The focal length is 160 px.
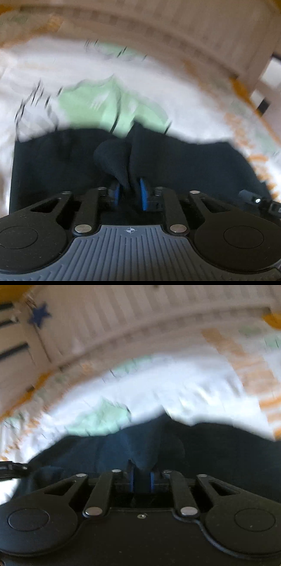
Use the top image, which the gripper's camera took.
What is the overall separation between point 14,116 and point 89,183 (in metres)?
0.148

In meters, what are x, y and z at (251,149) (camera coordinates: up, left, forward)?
(-0.025, -0.337, 0.406)

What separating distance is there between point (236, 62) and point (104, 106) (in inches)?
48.22

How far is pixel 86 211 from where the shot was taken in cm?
7.1

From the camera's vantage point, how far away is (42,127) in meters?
0.184

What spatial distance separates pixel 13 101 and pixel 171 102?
1.216 feet

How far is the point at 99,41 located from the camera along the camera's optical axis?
0.628 m

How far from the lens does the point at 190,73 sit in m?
0.775

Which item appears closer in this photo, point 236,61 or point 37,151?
point 37,151

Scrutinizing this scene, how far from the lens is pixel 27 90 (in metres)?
0.233

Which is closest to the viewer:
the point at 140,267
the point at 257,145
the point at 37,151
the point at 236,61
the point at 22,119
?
the point at 140,267

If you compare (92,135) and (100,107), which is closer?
(92,135)

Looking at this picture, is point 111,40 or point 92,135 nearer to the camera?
point 92,135

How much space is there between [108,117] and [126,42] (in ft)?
2.143

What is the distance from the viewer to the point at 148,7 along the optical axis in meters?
0.745

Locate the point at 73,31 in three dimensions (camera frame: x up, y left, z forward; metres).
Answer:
(0.579, 0.339, 0.652)

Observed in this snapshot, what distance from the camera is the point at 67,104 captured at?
0.255 meters

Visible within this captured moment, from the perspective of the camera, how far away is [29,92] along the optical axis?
0.760 ft

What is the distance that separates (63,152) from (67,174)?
1.13 inches

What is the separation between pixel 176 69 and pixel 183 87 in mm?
257

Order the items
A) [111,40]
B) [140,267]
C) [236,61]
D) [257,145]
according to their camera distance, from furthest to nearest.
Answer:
[236,61] > [111,40] > [257,145] > [140,267]

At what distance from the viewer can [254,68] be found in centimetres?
95.5

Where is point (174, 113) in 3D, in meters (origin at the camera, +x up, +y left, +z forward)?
(0.065, -0.082, 0.380)
